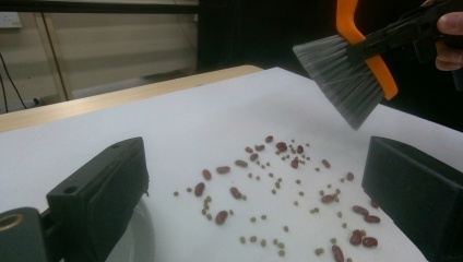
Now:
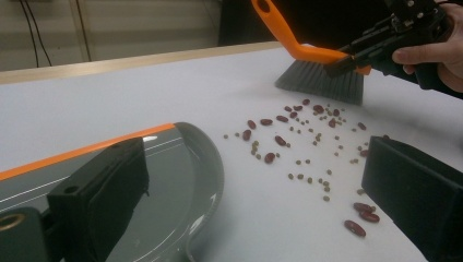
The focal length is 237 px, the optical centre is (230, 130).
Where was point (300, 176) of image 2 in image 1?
[253, 238]
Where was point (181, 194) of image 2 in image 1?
out of view
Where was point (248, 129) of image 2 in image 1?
[202, 181]
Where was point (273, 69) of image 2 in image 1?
[239, 101]
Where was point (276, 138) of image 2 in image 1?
[232, 189]
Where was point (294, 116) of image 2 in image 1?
[254, 158]
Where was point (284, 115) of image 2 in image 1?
[243, 158]
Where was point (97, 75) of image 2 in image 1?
[43, 126]
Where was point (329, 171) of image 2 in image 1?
[286, 228]
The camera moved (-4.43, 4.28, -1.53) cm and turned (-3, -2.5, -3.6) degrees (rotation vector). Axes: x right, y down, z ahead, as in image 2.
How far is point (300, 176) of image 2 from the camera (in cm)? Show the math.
Match in image 1: (253, 238)
Lens distortion: small
Without the rotation = (253, 238) rotated by (3, 2.5, 3.6) degrees = (257, 225)
Disparity in y = 225 - 176 = 49 px
Pixels from centre = 225 - 130 = 95 px
Depth = (focal length × move down - pixels from centre × move ahead) / disparity = (237 × 4.28 - 95 × (-1.53)) / 49 = (1014.36 - (-145.35)) / 49 = 1159.71 / 49 = 23.7 cm
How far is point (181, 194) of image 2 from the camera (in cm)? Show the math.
Match in image 1: out of view, so can't triangulate
Depth ≈ 19.5 cm
